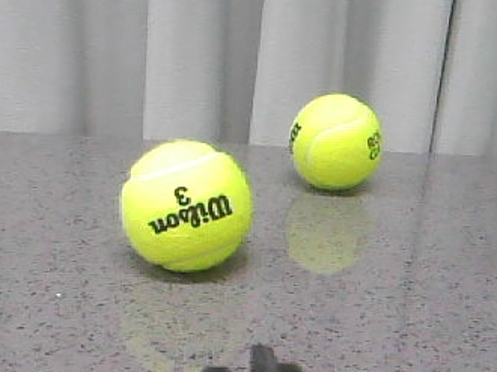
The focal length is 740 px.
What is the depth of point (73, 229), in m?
0.447
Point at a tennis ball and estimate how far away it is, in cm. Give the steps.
Pixel: (187, 198)
Endpoints: (185, 140), (185, 271)
Span in the image = 271 − 140 = 131 px
Real span ≈ 6.7 cm
Depth = focal length × real span / span in the image = 740 × 6.7 / 131 = 37.8 cm
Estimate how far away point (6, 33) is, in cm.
60.8
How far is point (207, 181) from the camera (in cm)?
36.3
